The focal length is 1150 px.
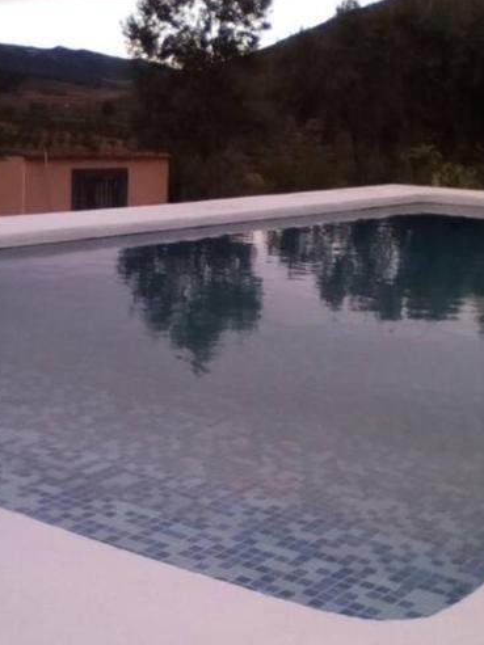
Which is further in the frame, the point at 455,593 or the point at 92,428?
the point at 92,428

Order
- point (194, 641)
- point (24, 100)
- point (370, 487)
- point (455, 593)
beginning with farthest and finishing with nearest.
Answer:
point (24, 100) > point (370, 487) > point (455, 593) > point (194, 641)

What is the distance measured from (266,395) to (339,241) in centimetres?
471

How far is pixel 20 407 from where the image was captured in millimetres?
4686

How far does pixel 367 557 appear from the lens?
3265 mm

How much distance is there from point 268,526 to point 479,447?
1.20 meters

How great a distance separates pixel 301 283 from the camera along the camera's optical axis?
7.78m

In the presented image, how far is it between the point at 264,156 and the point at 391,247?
279 inches

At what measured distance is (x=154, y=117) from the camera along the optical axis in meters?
16.1

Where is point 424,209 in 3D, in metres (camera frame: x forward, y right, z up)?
(11.31, 1.79, 1.11)

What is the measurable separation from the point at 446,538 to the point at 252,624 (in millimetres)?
1514

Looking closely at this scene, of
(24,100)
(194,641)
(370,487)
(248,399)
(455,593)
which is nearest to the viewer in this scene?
(194,641)

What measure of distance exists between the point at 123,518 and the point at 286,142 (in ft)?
43.6

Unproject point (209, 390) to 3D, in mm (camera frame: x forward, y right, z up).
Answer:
(5068, -145, -299)

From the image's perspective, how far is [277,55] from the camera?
16.4 meters

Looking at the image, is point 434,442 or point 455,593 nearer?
point 455,593

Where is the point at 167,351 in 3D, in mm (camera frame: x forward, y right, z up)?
(5800, -378, -149)

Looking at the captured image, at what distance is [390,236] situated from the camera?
9982mm

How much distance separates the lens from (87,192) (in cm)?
1448

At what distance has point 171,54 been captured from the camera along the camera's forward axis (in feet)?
52.9

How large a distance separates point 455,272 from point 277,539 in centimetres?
539

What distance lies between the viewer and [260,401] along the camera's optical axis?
4.89m

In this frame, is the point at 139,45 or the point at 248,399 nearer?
the point at 248,399
